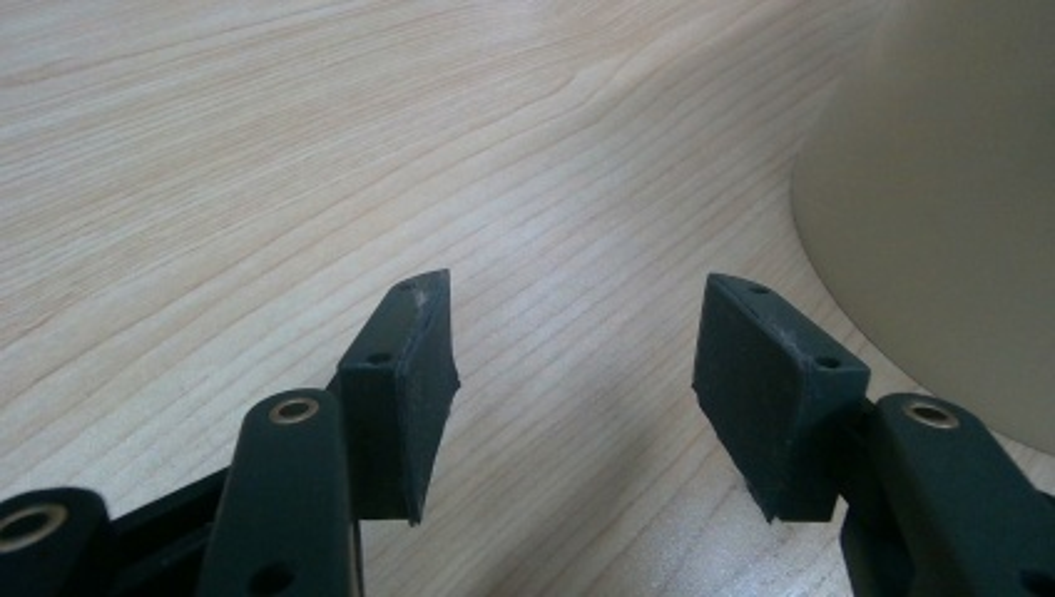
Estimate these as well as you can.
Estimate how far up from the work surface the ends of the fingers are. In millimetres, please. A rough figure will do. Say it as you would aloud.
eighteen millimetres
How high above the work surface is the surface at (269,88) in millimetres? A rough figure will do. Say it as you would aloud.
zero millimetres
